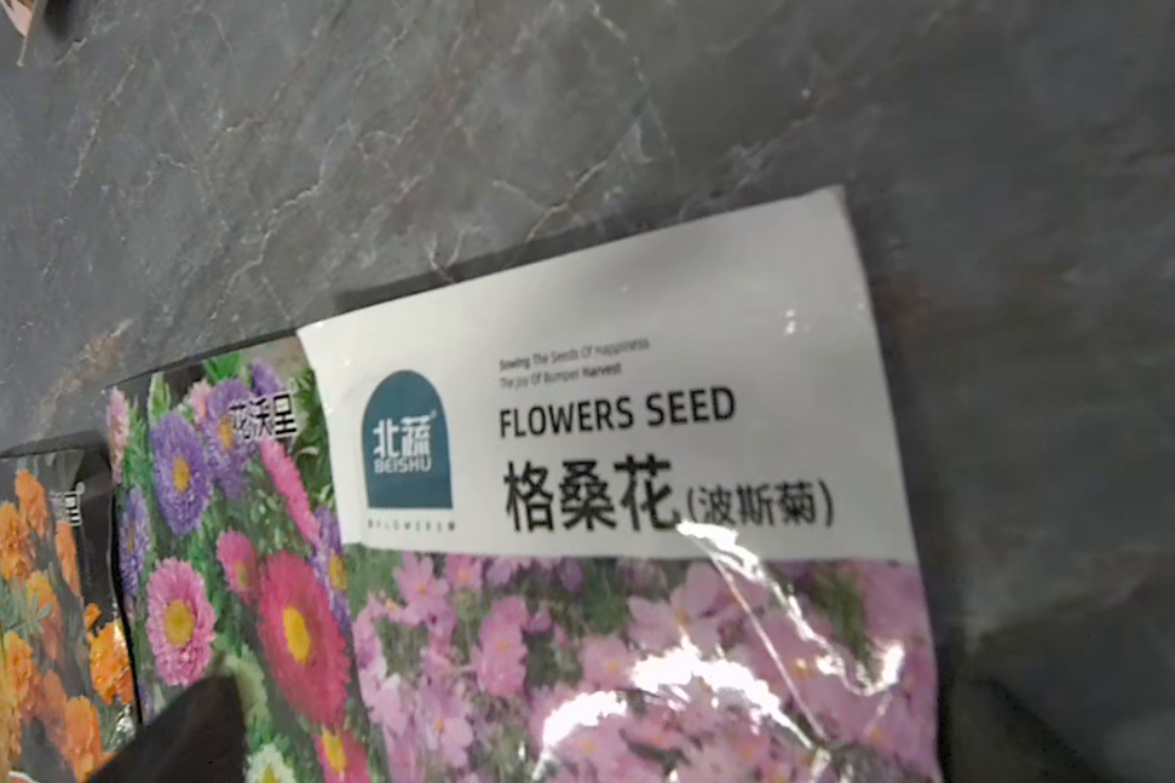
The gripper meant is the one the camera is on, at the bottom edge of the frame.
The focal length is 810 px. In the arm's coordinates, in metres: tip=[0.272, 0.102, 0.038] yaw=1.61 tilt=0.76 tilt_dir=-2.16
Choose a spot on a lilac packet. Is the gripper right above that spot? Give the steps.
Lilac packet: pixel (651, 569)
Spot straight below the gripper: (698, 650)
Error right in the picture: about -0.008 m
Error up in the picture: about 0.008 m
Picture right, in the arm's axes = (cos(yaw), sin(yaw)) = (cos(1.61), sin(1.61)) = (-0.039, 0.999)
Picture up, in the arm's axes = (-sin(yaw), cos(yaw)) = (-0.999, -0.039)
Move = error right * picture right + error up * picture up = -0.008 * (-0.039, 0.999) + 0.008 * (-0.999, -0.039) = (-0.008, -0.008) m
New position = tip + move = (0.272, 0.102) + (-0.008, -0.008) = (0.264, 0.094) m
Distance to move = sqrt((-0.008)^2 + (-0.008)^2) = 0.011 m
Lined up (within 0.02 m)? 0.011 < 0.02, so yes
